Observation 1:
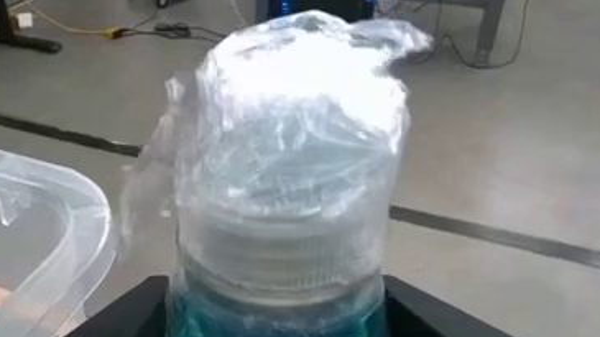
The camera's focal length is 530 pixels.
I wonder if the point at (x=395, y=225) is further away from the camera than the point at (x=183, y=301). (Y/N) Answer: Y
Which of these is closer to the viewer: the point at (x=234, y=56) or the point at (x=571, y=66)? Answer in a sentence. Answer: In the comparison between the point at (x=234, y=56) and the point at (x=571, y=66), the closer to the camera is the point at (x=234, y=56).
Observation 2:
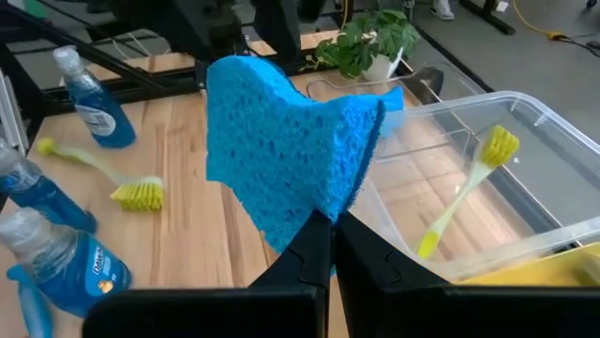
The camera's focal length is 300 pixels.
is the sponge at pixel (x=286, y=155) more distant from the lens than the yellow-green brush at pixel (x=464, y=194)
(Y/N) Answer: N
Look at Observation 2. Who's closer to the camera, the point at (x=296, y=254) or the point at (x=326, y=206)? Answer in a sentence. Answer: Between the point at (x=326, y=206) and the point at (x=296, y=254), the nearer to the camera turns out to be the point at (x=296, y=254).
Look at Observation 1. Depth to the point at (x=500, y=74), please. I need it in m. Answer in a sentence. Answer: The depth of the point at (x=500, y=74) is 2.68 meters.
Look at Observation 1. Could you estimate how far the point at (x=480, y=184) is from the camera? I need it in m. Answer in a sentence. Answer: The point at (x=480, y=184) is at a depth of 1.93 meters.
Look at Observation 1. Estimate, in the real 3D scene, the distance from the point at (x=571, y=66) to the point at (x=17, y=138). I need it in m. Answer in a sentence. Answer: The distance from the point at (x=571, y=66) to the point at (x=17, y=138) is 2.57 meters.
